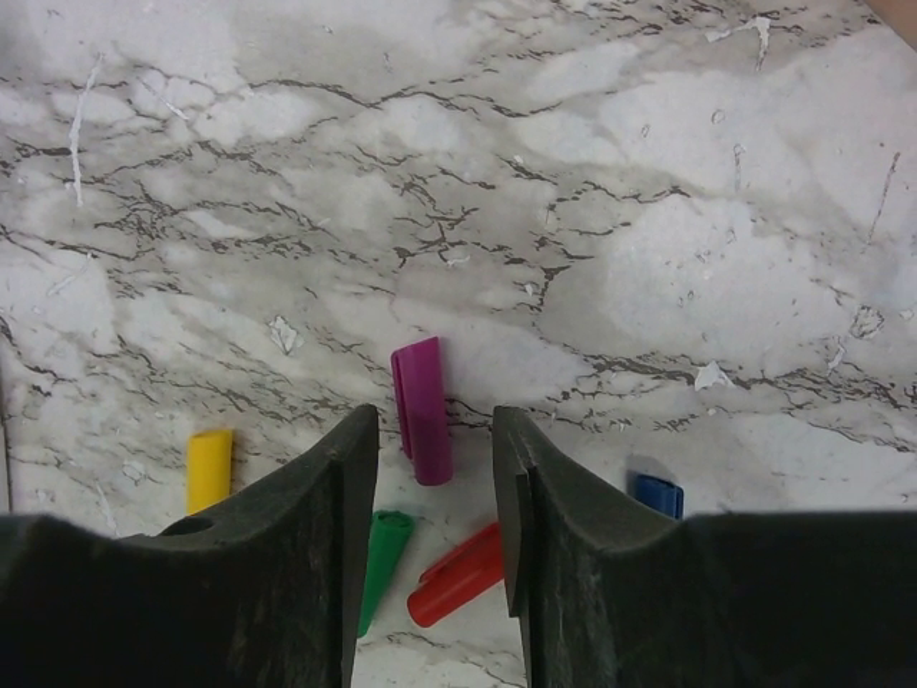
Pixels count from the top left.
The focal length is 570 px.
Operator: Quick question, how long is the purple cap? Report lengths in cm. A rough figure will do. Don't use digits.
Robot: four centimetres
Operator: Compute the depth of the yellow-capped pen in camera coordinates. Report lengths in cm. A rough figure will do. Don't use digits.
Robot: sixteen centimetres
